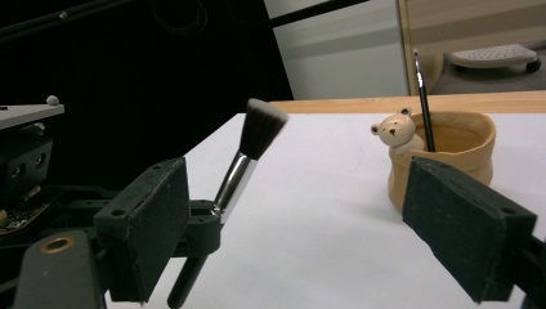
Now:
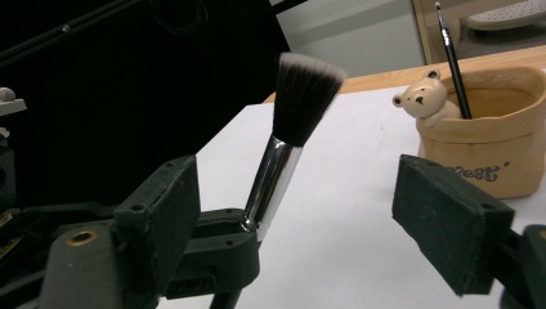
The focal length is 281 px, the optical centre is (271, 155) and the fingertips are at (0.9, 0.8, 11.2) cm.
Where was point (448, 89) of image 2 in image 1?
[417, 124]
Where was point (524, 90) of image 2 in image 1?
[477, 133]
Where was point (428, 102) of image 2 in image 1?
[399, 134]
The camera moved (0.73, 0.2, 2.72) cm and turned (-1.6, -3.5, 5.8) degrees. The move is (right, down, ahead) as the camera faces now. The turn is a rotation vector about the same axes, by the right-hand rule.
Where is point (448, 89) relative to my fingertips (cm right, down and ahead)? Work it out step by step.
Same point in image 1: (417, 124)
Lens distortion: small, but there's too little parallax to triangulate reliably
Estimated depth ≈ 22.4 cm
Right of the camera ≈ 14.3 cm
Down from the camera ≈ -5.3 cm
From the fingertips = (right, down, depth) − fingertips = (14.3, -5.3, 22.4) − (0.9, 0.8, 11.2) = (13.4, -6.1, 11.2) cm
Between the fingers? no
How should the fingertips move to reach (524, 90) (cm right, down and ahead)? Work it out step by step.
Same point in image 1: (477, 133)
Lens distortion: small
Without the rotation = (477, 133) rotated by (1.6, 3.5, -5.8) degrees = (502, 101)
Shift in x = 502 − 524 = -22 px
Pixels from centre = 502 − 271 = 231 px
Depth = (focal length × move right − pixels from centre × move ahead) / shift = (281 × 0.73 − 231 × 2.72) / (-22) = (205.13 − 628.32) / (-22) = -423.19 / (-22) = 19.2 cm
Right of the camera ≈ 17.5 cm
Down from the camera ≈ -4.5 cm
From the fingertips = (right, down, depth) − fingertips = (17.5, -4.5, 19.2) − (0.9, 0.8, 11.2) = (16.6, -5.3, 8.0) cm
Between the fingers? no
